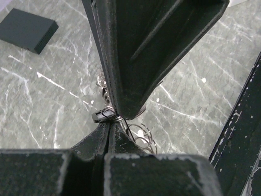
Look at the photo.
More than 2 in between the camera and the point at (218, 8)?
Yep

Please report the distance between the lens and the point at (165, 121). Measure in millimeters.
356 mm

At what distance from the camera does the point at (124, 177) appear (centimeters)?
3.1 cm

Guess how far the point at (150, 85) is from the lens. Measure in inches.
4.1 in

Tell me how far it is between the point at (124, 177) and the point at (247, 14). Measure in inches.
21.0 in

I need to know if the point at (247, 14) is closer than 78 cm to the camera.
Yep

